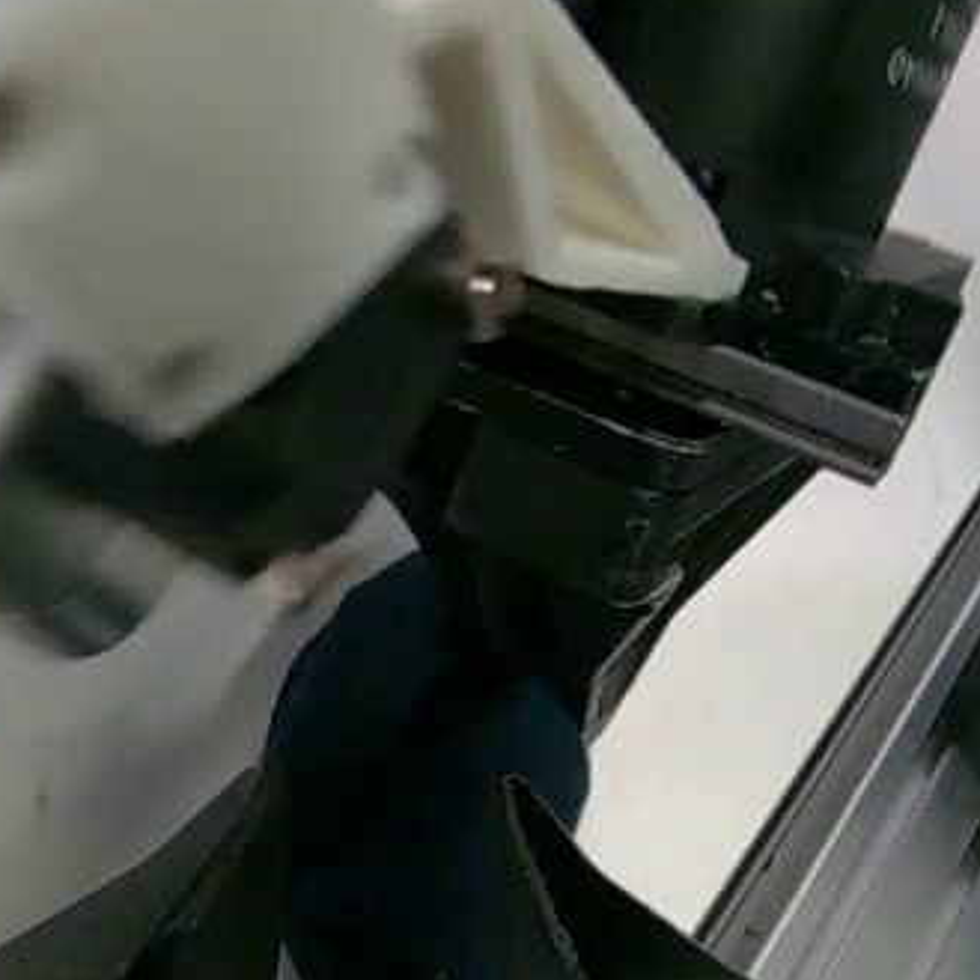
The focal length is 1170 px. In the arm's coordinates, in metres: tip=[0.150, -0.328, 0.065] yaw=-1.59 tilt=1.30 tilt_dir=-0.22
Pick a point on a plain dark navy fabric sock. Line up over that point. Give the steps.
Plain dark navy fabric sock: at (397, 740)
Spot straight below the gripper: (203, 861)
Error right in the picture ≈ 0.017 m
Error up in the picture ≈ 0.016 m
Picture right, in the arm's axes = (cos(yaw), sin(yaw)) = (cos(-1.59), sin(-1.59)) = (-0.019, -1.000)
Picture up, in the arm's axes = (-sin(yaw), cos(yaw)) = (1.000, -0.019)
Move = error right × picture right + error up × picture up = 0.017 × (-0.019, -1.000) + 0.016 × (1.000, -0.019) = (0.016, -0.017) m
Target = tip + move = (0.150, -0.328) + (0.016, -0.017) = (0.166, -0.345) m
Length of the move = √(0.016² + (-0.017)²) = 0.023 m
Lined up already (within 0.02 m)? 0.023 ≥ 0.02, so no
